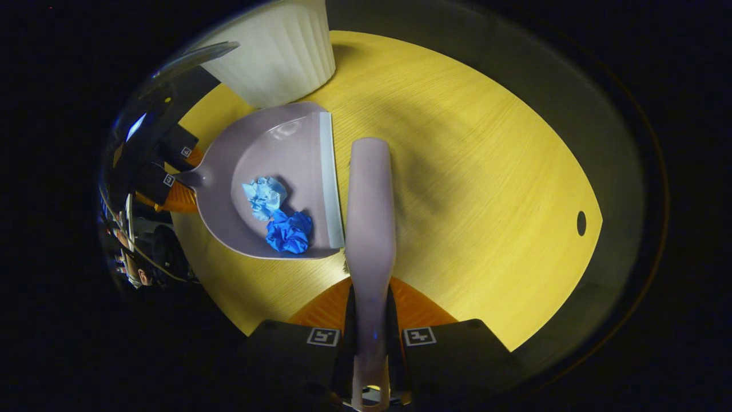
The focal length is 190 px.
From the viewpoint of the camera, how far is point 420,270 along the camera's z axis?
0.614 ft

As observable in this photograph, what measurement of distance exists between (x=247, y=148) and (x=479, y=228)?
33.2cm

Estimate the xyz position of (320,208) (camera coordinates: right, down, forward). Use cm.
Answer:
(-5.2, -0.2, 20.1)

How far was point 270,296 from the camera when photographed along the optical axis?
19.6 cm

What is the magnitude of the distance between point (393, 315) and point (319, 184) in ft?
0.550

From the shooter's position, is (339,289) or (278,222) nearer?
(339,289)

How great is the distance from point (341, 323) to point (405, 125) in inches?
9.07

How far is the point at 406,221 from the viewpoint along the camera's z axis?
0.631 feet

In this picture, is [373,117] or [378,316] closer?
[378,316]

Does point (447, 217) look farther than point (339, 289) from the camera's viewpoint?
Yes

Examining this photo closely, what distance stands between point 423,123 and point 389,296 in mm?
215

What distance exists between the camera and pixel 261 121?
197 mm

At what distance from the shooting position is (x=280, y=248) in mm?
177

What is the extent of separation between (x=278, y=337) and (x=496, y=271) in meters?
0.242

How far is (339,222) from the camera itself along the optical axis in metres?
0.198

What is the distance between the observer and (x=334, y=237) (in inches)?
7.75

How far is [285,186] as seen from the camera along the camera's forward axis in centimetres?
20.4

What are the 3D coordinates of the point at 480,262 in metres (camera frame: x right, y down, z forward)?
(0.137, 0.072, 0.183)

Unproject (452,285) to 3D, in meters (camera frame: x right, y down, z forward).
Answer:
(0.101, 0.100, 0.183)

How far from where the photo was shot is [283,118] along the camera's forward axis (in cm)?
20.6

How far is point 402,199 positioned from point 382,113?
5.07 inches
